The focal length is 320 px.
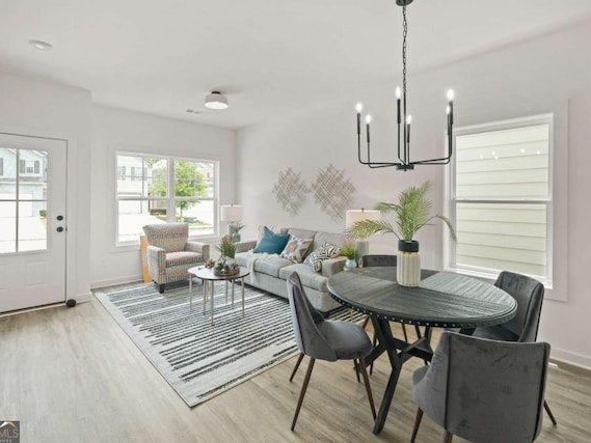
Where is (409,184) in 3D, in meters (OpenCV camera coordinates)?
(1.30, -0.43, 3.68)

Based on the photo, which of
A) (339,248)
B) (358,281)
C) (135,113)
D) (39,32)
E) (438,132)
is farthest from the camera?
(135,113)

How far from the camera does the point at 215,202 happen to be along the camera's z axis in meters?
6.21

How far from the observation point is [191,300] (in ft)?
12.6

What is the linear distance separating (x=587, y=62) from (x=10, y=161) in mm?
5613

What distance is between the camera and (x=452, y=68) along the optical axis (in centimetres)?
329

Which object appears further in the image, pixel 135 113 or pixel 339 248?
pixel 135 113

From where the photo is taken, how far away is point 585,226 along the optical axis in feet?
8.53

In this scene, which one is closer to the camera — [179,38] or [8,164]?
[179,38]

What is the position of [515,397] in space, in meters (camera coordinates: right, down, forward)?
(0.83, 0.67, 1.23)

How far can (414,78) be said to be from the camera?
11.8 feet

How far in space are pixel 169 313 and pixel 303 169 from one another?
9.22ft

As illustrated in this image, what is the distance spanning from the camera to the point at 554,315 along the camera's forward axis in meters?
2.77

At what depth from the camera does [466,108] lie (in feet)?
10.5

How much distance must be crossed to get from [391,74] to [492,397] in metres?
3.23

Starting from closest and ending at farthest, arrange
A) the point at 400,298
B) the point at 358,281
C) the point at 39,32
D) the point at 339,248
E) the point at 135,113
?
1. the point at 400,298
2. the point at 358,281
3. the point at 39,32
4. the point at 339,248
5. the point at 135,113

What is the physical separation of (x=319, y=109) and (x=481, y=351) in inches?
161

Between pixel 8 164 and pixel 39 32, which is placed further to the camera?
pixel 8 164

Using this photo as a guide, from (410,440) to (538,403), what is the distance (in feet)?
2.60

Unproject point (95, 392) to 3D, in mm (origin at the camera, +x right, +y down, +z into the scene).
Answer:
(-1377, 1176, 2142)

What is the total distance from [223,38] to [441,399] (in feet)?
9.78

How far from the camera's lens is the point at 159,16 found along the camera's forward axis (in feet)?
7.88

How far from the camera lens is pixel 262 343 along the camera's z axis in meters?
2.91
